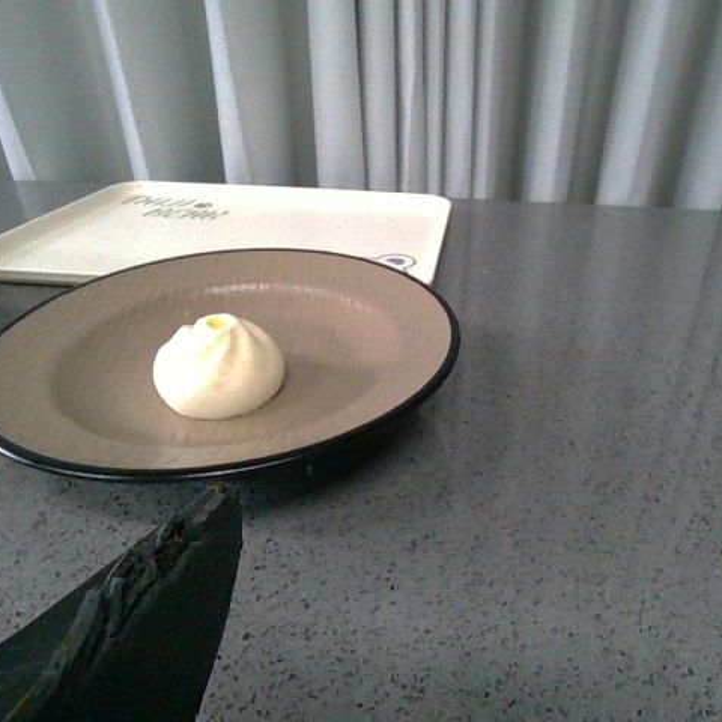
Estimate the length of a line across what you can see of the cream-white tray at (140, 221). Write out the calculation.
Actual span ≈ 39.6 cm
Edge pixels: (6, 233), (444, 233)
Apparent span = 444 − 6 = 438 px
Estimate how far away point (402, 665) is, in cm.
19.4
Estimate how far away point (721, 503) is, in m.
0.264
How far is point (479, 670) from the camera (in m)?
0.194
